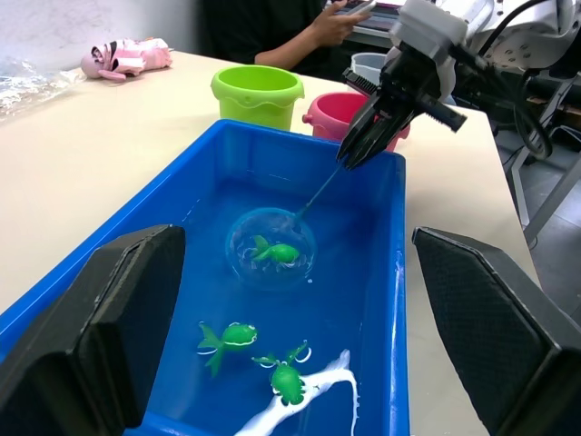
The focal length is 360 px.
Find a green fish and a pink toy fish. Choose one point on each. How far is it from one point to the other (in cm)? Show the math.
Green fish: pixel (281, 253), depth ~ 28.0 cm
Pink toy fish: pixel (118, 59), depth ~ 62.3 cm
Difference across the image ~ 42.4 cm
Depth difference = 62.3 - 28.0 = 34.3 cm
Total distance = sqrt(difference across the image**2 + depth difference**2) = sqrt(42.4**2 + 34.3**2) = 54.5 cm
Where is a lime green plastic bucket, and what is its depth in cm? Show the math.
Location: (257, 94)
Edges: (212, 85), (295, 102)
Size in the image = sqrt((295 - 212)**2 + (102 - 85)**2) = 85 px
Physical size ~ 10.0 cm
Depth = focal length * physical size / size in the image = 360 * 10.0 / 85 = 42.4 cm
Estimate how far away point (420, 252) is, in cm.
9.5
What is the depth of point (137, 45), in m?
0.659
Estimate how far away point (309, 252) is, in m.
0.295
